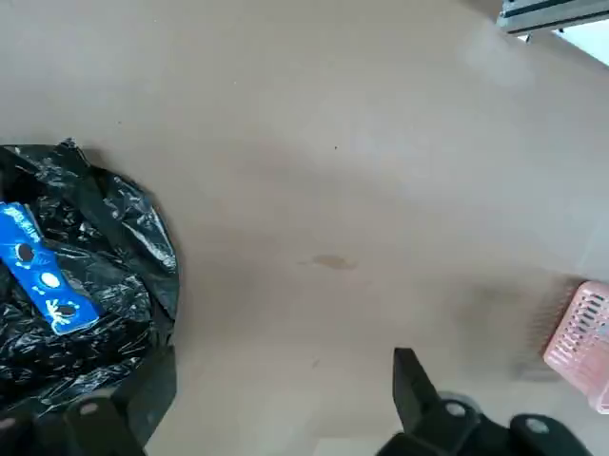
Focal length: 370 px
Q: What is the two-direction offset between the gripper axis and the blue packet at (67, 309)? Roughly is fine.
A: left: 30 centimetres, then down: 8 centimetres
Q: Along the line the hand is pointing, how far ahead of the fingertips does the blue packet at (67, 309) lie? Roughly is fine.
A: approx. 29 centimetres
